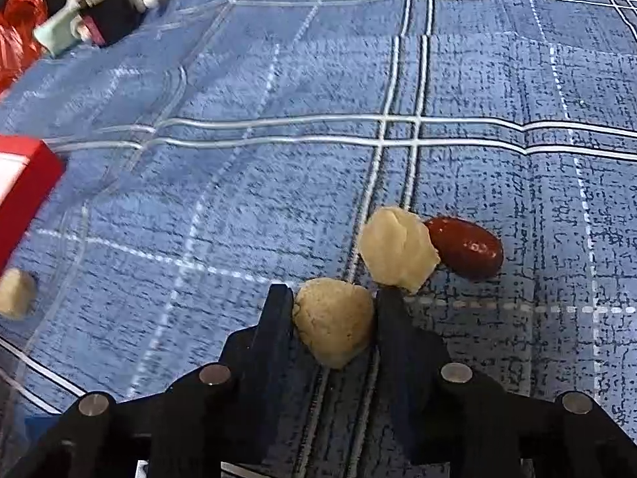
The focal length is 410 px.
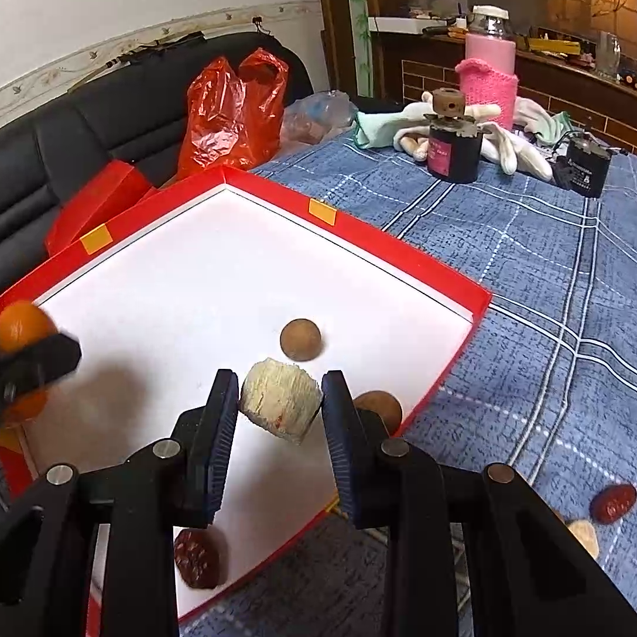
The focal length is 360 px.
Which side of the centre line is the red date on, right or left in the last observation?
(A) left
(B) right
A
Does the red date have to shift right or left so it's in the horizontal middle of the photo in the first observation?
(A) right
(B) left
B
